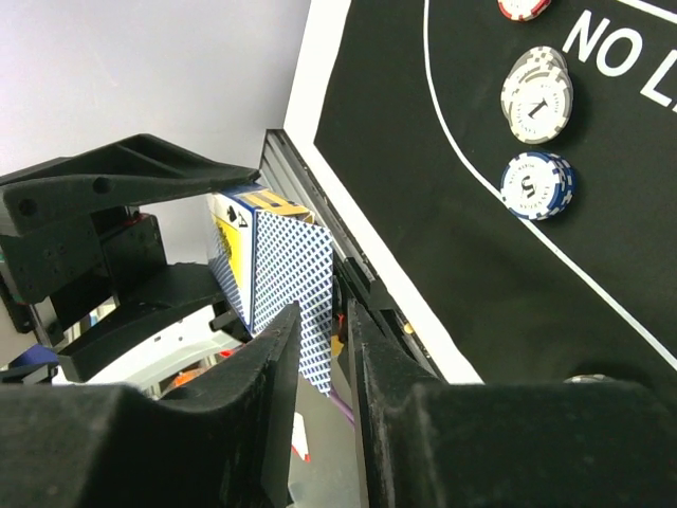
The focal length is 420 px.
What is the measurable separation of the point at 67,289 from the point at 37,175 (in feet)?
0.228

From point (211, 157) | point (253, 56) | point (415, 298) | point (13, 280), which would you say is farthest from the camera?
point (211, 157)

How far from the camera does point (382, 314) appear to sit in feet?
1.466

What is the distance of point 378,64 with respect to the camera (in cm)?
39.3

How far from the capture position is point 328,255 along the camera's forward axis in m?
0.145

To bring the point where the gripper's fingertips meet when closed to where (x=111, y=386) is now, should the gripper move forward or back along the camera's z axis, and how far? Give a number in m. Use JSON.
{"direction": "back", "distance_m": 0.114}

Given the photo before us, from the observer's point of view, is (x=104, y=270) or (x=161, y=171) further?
(x=104, y=270)

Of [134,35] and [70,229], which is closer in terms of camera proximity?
[70,229]

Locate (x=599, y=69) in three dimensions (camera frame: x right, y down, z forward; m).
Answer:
(0.142, -0.103, 0.225)

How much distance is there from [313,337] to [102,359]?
0.138 metres

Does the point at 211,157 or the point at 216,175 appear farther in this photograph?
the point at 211,157

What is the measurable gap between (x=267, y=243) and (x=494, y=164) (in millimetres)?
189

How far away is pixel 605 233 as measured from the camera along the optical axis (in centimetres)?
23.3

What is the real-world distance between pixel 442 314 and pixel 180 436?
0.331 metres

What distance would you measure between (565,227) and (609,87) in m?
0.080

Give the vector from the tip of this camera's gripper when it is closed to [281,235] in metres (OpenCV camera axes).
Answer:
(-0.018, -0.028, 0.021)

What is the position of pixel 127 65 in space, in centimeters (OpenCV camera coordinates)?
(-25.9, -23.2, 49.8)

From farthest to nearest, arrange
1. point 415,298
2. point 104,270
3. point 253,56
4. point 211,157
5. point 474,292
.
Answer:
point 211,157, point 253,56, point 415,298, point 474,292, point 104,270

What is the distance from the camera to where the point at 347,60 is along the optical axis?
1.435 ft

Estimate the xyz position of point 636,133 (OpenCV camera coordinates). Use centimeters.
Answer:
(15.4, -6.4, 21.4)

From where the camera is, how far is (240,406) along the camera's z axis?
0.064 m

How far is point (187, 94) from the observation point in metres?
0.556

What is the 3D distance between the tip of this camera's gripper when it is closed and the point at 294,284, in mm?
25

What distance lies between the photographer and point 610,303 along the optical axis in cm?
23.6

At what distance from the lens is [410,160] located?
369mm

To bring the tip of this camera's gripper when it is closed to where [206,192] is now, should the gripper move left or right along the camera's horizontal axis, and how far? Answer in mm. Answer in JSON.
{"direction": "left", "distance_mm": 64}

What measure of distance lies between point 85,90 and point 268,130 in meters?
0.249
